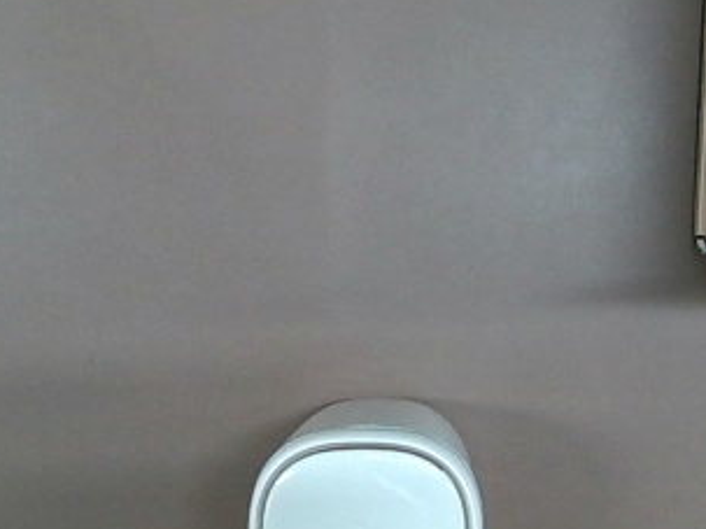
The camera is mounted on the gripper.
For the point at column 292, row 523 and the point at column 108, row 343, whose distance to the camera is larger?
a) the point at column 292, row 523
b) the point at column 108, row 343
b)
Give me the range from the camera to the point at column 485, row 71.
a) 257 mm
b) 623 mm
c) 400 mm
d) 165 mm
b)
What depth does the camera see the point at column 697, row 348 at?
a) 137 mm
b) 65 mm
c) 613 mm
d) 290 mm
c)
